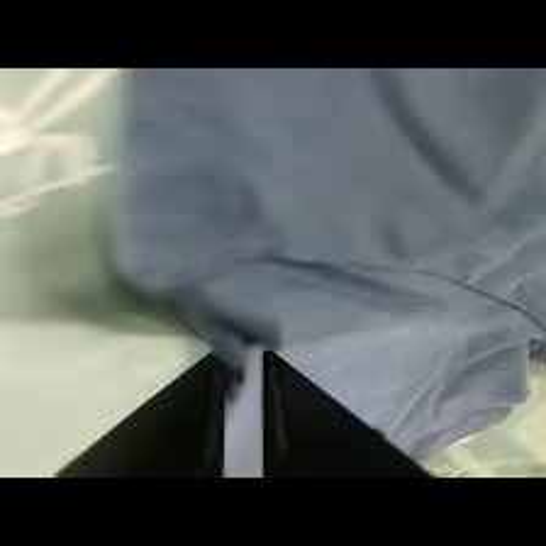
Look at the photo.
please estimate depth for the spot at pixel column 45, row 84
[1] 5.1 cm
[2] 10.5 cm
[2]
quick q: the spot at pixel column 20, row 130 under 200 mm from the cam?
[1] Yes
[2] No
[1]
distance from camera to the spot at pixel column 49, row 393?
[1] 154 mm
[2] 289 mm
[1]
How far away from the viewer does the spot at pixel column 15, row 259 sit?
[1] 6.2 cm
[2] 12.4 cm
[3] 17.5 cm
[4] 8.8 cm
[2]
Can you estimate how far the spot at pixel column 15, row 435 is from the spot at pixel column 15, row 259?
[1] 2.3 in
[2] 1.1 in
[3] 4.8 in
[1]
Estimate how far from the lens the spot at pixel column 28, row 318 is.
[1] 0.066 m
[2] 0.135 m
[2]
